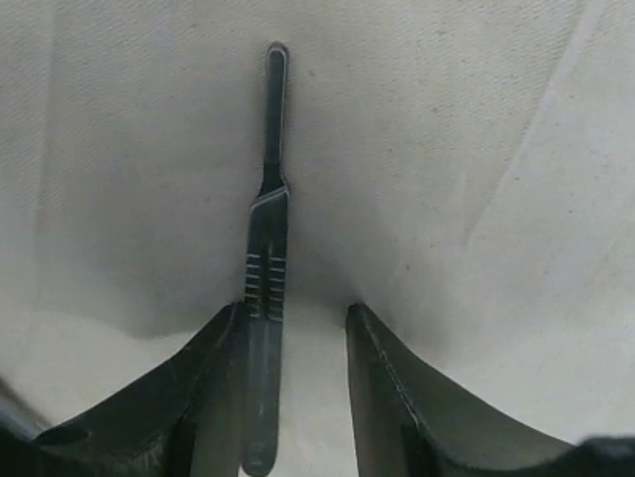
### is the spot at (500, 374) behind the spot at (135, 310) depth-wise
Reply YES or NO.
YES.

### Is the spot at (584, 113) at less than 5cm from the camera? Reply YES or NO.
NO.

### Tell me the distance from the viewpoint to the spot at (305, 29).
10.5cm.

